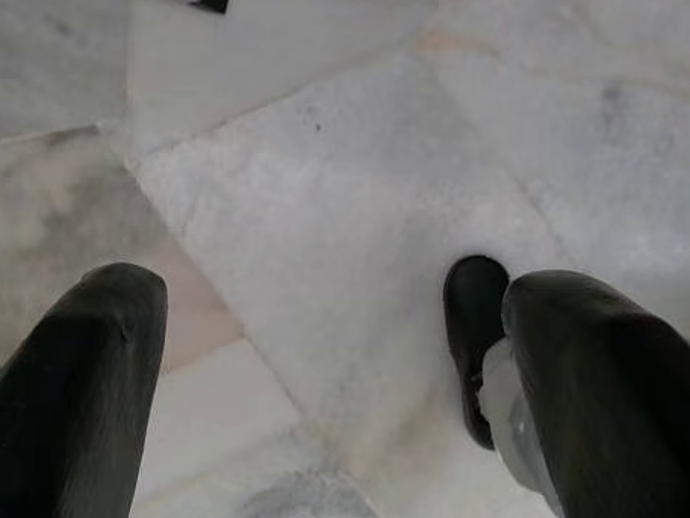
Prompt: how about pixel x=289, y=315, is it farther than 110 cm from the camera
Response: No.

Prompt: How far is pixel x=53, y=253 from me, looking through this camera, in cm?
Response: 68.5 cm.

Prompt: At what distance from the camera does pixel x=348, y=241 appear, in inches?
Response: 25.7 in.

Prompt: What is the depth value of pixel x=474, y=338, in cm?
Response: 59.2 cm.

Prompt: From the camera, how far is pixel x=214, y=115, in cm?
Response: 65.8 cm.

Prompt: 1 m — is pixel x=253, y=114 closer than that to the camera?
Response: Yes.

